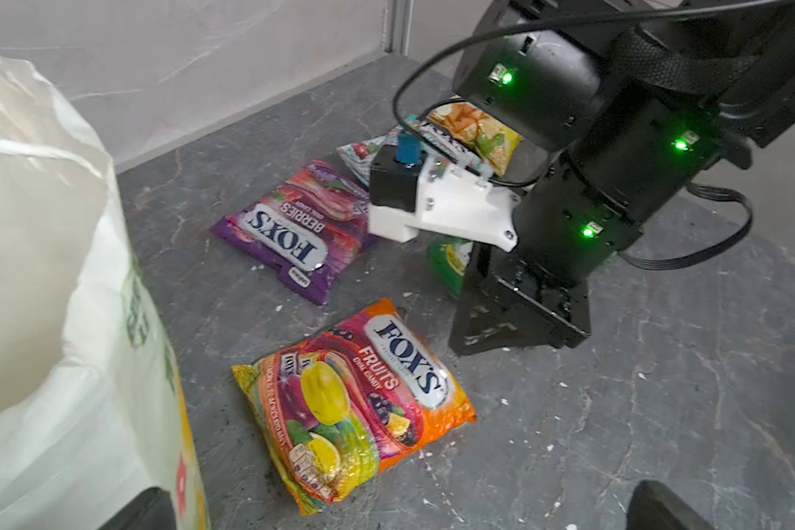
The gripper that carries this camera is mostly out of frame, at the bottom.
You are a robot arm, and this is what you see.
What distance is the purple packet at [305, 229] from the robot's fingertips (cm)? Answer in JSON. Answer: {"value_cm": 39.8}
